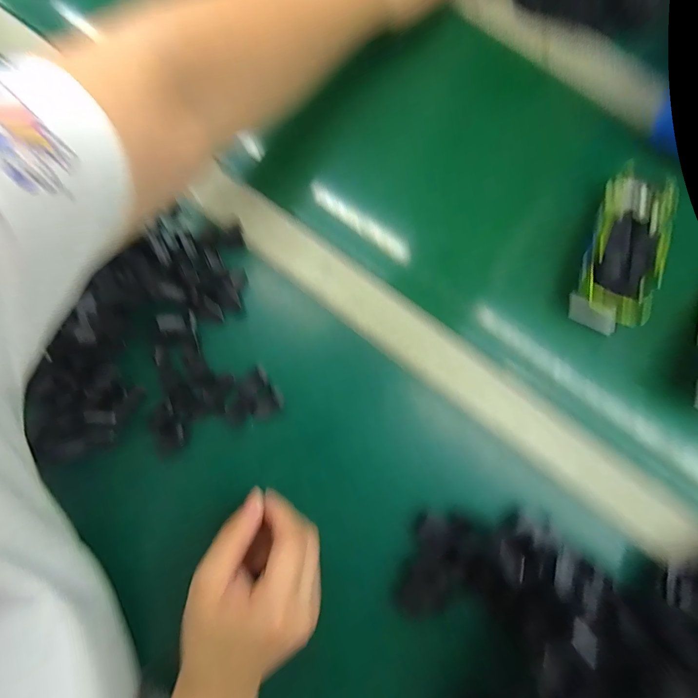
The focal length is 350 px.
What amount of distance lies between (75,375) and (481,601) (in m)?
0.34

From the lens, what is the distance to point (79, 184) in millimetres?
174

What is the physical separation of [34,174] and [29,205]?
0.01 meters

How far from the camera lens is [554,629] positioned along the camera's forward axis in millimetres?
220

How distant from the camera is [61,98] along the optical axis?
171mm

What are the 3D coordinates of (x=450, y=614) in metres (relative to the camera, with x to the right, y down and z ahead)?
(0.077, 0.201, 0.264)

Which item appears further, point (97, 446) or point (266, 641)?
point (97, 446)

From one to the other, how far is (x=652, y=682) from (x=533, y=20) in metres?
0.54

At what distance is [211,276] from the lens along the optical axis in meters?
0.29

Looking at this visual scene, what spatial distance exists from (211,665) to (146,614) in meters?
0.09

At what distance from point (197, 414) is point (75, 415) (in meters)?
0.09

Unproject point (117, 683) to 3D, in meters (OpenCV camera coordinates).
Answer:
(-0.141, 0.204, 0.213)

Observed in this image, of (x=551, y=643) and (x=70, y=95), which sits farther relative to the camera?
(x=551, y=643)

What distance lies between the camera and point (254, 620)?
197 mm

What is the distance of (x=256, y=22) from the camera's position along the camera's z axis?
0.775 ft

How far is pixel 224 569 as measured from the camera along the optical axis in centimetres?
21.9

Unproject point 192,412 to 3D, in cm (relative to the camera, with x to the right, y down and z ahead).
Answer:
(-12.5, 5.1, 27.9)

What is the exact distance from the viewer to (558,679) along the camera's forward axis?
0.20m

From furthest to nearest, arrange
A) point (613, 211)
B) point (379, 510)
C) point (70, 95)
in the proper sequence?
point (379, 510) → point (613, 211) → point (70, 95)

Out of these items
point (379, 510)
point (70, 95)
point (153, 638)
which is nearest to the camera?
point (70, 95)

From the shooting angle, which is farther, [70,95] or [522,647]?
[522,647]

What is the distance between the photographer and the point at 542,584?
0.24 m

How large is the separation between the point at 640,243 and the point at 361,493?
402 mm
